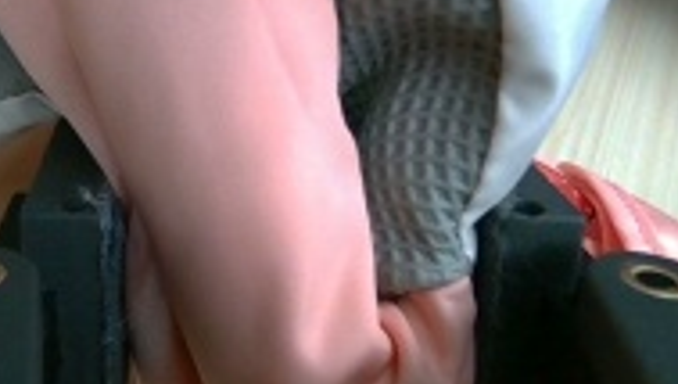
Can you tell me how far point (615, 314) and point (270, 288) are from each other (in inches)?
1.14

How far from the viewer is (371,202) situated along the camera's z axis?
0.079m

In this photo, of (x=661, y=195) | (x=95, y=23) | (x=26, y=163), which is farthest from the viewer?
(x=661, y=195)

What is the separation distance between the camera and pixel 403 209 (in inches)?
3.08

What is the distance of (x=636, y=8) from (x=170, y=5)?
0.303 m

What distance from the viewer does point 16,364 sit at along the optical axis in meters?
0.056

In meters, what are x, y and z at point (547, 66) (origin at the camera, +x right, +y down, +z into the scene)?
(0.018, -0.011, 0.073)

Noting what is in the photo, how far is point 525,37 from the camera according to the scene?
71mm

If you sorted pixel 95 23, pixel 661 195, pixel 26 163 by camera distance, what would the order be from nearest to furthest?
1. pixel 95 23
2. pixel 26 163
3. pixel 661 195

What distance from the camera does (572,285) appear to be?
0.083 metres

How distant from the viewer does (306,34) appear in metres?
0.070

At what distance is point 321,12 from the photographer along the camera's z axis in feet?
0.232

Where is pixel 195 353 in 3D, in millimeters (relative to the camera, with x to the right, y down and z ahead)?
(-15, 16, 79)

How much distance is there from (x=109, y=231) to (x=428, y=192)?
0.102 ft

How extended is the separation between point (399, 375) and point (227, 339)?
0.056 ft

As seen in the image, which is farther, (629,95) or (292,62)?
(629,95)

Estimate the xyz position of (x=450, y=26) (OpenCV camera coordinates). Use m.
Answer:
(0.010, -0.015, 0.072)

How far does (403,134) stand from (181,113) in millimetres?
22

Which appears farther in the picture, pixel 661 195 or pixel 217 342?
pixel 661 195

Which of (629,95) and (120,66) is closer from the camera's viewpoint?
(120,66)

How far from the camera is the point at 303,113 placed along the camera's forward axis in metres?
0.070

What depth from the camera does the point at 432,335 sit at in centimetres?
8.2

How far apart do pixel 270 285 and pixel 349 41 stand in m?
0.024
